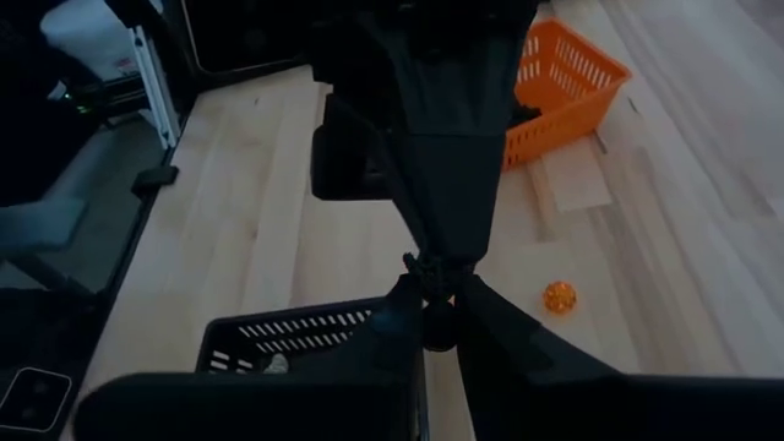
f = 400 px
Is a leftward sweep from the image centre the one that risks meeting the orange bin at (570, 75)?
no
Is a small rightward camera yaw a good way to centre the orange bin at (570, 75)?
yes
